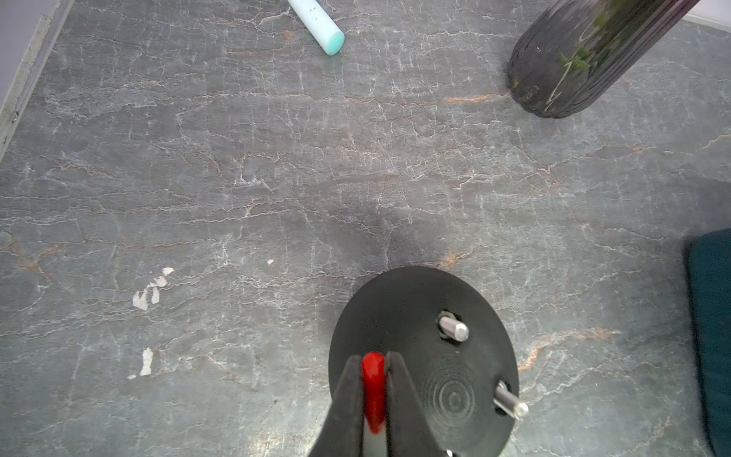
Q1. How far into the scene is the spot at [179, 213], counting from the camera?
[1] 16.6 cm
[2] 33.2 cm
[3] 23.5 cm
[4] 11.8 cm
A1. [3]

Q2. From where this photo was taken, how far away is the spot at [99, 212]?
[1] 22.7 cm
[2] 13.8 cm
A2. [1]

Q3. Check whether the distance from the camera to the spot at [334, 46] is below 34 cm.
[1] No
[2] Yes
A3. [2]

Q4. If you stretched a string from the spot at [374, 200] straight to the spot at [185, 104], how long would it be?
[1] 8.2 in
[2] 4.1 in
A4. [1]

